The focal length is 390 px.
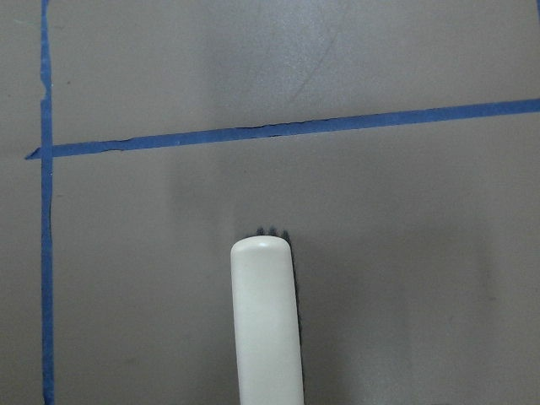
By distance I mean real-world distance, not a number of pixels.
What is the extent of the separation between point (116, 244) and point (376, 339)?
8.41 inches

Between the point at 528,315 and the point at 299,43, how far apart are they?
0.265 m

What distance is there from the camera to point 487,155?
0.289 meters

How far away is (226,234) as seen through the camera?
0.303m

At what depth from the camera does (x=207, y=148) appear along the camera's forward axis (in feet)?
1.018

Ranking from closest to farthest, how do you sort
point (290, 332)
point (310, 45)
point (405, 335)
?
point (290, 332)
point (405, 335)
point (310, 45)

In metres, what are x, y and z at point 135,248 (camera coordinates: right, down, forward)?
(-0.108, 0.037, 0.310)

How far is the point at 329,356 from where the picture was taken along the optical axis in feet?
0.947

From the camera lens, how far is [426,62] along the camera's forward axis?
299mm

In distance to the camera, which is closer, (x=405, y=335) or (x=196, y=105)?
(x=405, y=335)

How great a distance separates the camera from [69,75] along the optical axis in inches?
12.86

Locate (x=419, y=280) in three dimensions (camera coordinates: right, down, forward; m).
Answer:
(0.109, 0.058, 0.287)

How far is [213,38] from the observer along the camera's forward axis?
0.317 metres

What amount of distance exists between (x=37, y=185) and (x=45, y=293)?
0.290ft

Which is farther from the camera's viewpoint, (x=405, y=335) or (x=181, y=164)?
(x=181, y=164)

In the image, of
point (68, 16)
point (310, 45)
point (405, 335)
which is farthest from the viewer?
point (68, 16)

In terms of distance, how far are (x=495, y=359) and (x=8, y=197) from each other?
15.68 inches

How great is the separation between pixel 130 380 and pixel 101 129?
0.201 metres

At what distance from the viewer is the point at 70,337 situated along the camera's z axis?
30.9cm

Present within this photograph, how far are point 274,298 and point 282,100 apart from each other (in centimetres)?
15.4

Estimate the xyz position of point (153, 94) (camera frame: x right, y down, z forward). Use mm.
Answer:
(-95, -87, 318)

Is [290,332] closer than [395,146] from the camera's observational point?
Yes

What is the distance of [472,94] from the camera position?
29.4 cm
